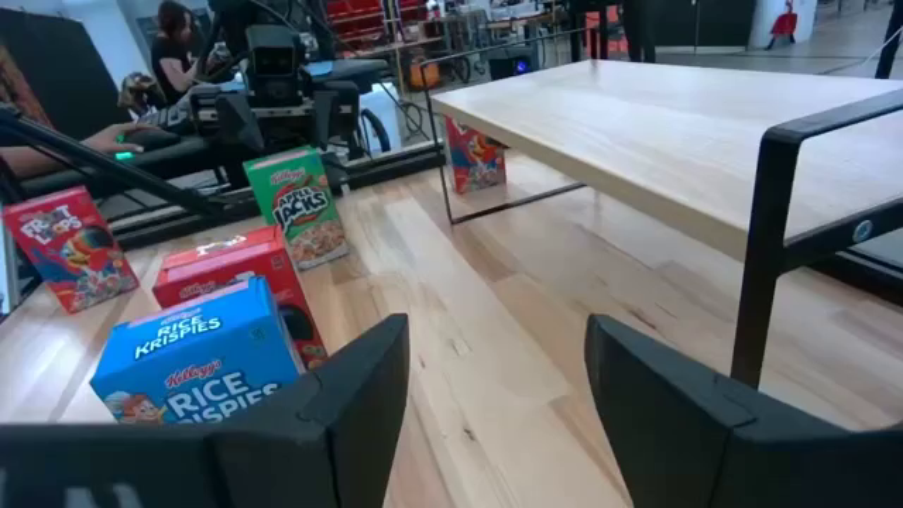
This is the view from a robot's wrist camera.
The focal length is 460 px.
**Placing a thin print of this photo face up on a lightbox and looking down, which side would the blue box at 195,360 appear on: left or right?**
left

**If we cropped this photo down to only its right half, would the blue box at 195,360 still be in it?**
no

**Would turning the camera right reduce the error in centring the green cereal box at 287,175?**
no

